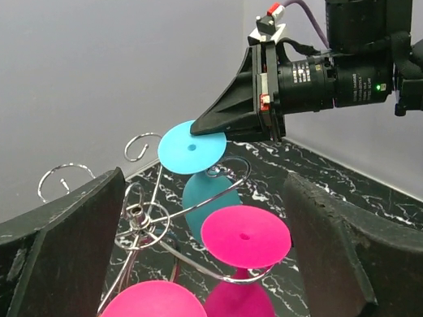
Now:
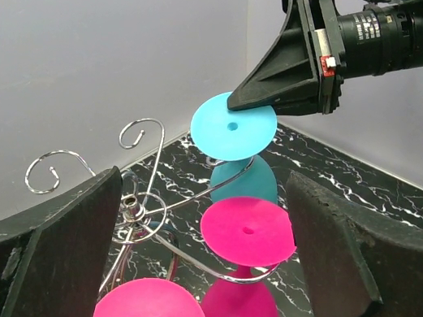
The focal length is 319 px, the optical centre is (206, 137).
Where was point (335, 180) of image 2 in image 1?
[330, 189]
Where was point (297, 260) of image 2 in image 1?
[294, 267]
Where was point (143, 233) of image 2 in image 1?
[148, 240]
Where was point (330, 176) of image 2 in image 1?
[325, 185]
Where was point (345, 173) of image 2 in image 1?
[339, 182]
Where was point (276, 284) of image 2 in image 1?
[274, 290]
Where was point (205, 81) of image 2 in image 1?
[202, 94]
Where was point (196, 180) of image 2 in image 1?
hidden
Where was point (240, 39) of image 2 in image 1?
[236, 53]
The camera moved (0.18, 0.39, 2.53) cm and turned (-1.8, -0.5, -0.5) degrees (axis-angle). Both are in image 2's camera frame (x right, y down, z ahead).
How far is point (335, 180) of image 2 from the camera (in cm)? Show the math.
In image 1: (330, 189)
Lens distortion: small
Without the rotation = (330, 189) rotated by (1.8, 0.5, 0.5) degrees = (332, 180)
Disparity in x = 332 - 335 = -3 px, too small to triangulate
Depth by eye ≈ 73.9 cm
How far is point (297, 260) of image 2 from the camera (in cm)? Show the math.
In image 1: (294, 267)
Lens distortion: small
Without the rotation = (294, 267) rotated by (1.8, 0.5, 0.5) degrees = (295, 257)
Disparity in y = 257 - 260 = -3 px, too small to triangulate
Depth by eye ≈ 58.1 cm
